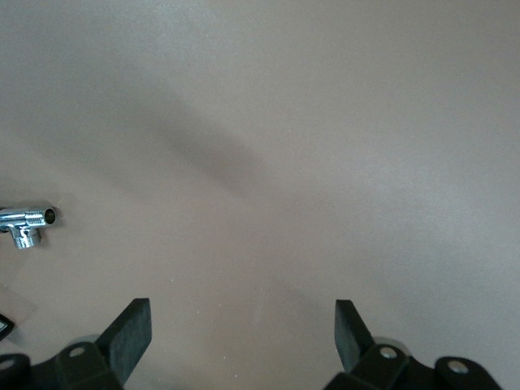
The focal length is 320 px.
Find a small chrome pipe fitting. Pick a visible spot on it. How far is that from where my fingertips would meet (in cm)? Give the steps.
Where the fingertips would meet: at (242, 317), depth ≈ 16.4 cm
Small chrome pipe fitting: at (27, 223), depth ≈ 28.1 cm
Forward = object depth − fingertip depth = 28.1 − 16.4 = 11.7 cm
Right of the fingertips ≈ -20.1 cm
Down from the fingertips ≈ -3.9 cm
Distance = √(forward² + right² + down²) = √(11.7² + (-20.1)² + (-3.9)²) = 23.6 cm
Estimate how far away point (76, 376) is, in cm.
8.9
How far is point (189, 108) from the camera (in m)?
0.266
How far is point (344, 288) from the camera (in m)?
0.302
